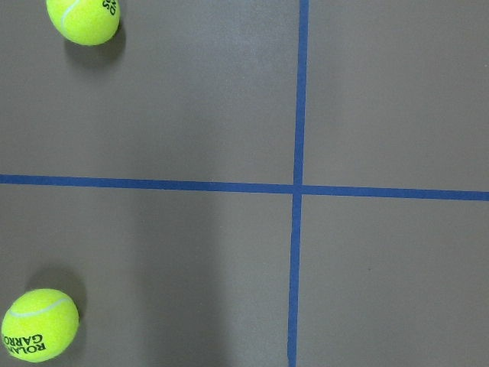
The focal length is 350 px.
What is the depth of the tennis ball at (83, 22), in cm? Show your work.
Real size ≈ 6.2 cm
Endpoints: (53, 22), (118, 22)
Size in pixels = 118 − 53 = 65 px
Distance from the camera = focal length × real size ÷ size in pixels = 350 × 6.2 ÷ 65 = 33.4 cm
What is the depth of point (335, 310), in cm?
38.7
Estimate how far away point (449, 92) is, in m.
0.390
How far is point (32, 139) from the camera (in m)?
0.393
